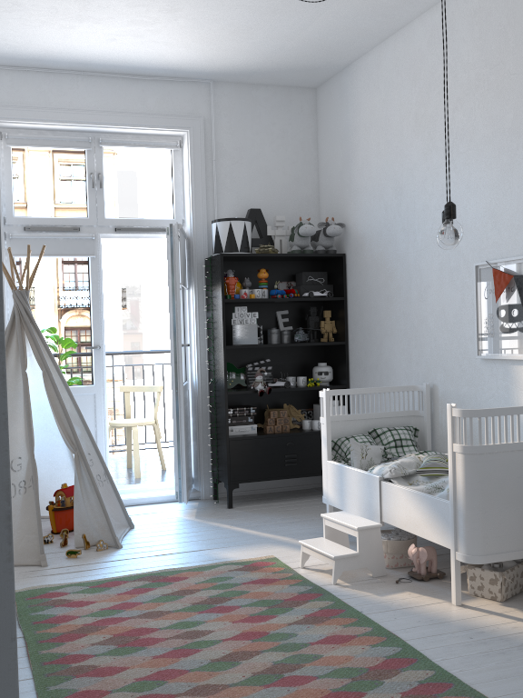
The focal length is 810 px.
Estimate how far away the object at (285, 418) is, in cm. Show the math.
Edge pixels: (264, 418), (303, 418)
True size ≈ 27.7 cm
Size in the image = 303 - 264 = 39 px
Depth = focal length × true size / size in the image = 810 × 27.7 / 39 = 575.3 cm
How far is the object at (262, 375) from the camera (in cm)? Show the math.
Edge pixels: (265, 359), (265, 387)
True size ≈ 19.5 cm
Size in the image = 387 - 359 = 28 px
Depth = focal length × true size / size in the image = 810 × 19.5 / 28 = 564.1 cm
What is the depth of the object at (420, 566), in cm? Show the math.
Edge pixels: (397, 578), (442, 578)
True size ≈ 20.7 cm
Size in the image = 442 - 397 = 45 px
Depth = focal length × true size / size in the image = 810 × 20.7 / 45 = 372.6 cm
